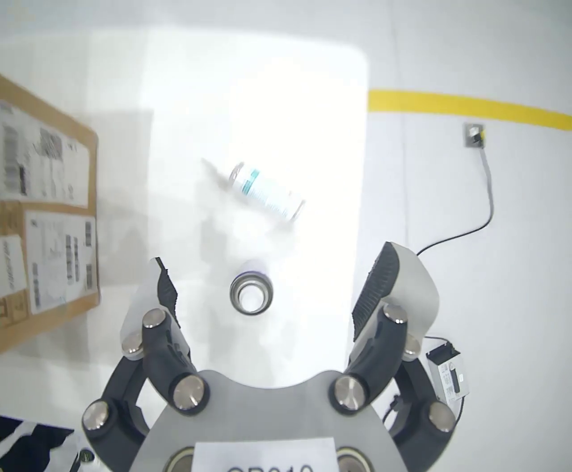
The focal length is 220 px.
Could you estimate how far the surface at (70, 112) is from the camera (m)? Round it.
0.27 metres
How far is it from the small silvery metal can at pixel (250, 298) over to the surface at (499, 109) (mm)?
1493 millimetres
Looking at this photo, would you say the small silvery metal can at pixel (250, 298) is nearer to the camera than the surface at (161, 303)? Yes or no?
No
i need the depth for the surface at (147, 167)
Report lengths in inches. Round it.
11 inches
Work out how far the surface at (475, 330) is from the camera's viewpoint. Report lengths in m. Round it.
0.97 metres
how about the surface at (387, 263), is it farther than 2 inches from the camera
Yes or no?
Yes
